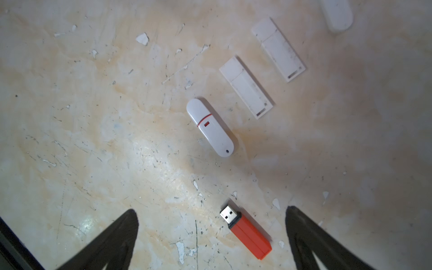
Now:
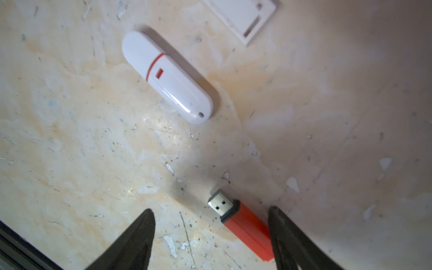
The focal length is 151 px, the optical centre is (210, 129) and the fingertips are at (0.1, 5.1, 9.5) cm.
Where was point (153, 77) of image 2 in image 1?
[202, 125]
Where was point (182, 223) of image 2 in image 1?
[195, 230]
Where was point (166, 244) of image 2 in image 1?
[177, 251]
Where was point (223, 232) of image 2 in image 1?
[226, 239]
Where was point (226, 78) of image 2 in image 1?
[242, 133]
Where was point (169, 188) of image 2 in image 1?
[191, 200]
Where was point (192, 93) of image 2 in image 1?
[224, 138]
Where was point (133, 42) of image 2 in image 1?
[195, 104]
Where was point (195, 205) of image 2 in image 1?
[208, 215]
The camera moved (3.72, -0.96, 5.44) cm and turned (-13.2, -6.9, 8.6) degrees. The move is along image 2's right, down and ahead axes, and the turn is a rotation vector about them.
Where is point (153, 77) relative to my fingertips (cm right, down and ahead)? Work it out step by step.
In image 1: (202, 125)
Lens distortion: small
With the camera's turn undone = (202, 125) rotated by (13.2, 6.9, -8.6) degrees = (217, 89)
Shift in x = 217 − 153 = 64 px
Pixels from centre = 217 − 210 = 7 px
Depth = (focal length × move right − pixels from centre × move ahead) ÷ shift = (151 × 3.72 − 7 × 5.44) ÷ 64 = (561.72 − 38.08) ÷ 64 = 523.64 ÷ 64 = 8.2 cm
Right of the camera ≈ -3.1 cm
Down from the camera ≈ -2.6 cm
Offset = (right, down, depth) − fingertips = (-3.1, -2.6, 8.2) − (0.1, 5.1, 9.5) = (-3.2, -7.7, -1.3) cm
Between the fingers? no
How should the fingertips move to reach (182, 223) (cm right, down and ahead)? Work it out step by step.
In image 1: (195, 230)
Lens distortion: small
With the camera's turn undone = (195, 230) rotated by (13.2, 6.9, -8.6) degrees = (225, 185)
Shift in x = 225 − 182 = 43 px
Pixels from centre = 225 − 210 = 15 px
Depth = (focal length × move right − pixels from centre × move ahead) ÷ shift = (151 × 3.72 − 15 × 5.44) ÷ 43 = (561.72 − 81.6) ÷ 43 = 480.12 ÷ 43 = 11.2 cm
Right of the camera ≈ -2.1 cm
Down from the camera ≈ 6.5 cm
Offset = (right, down, depth) − fingertips = (-2.1, 6.5, 11.2) − (0.1, 5.1, 9.5) = (-2.2, 1.4, 1.7) cm
Between the fingers? no
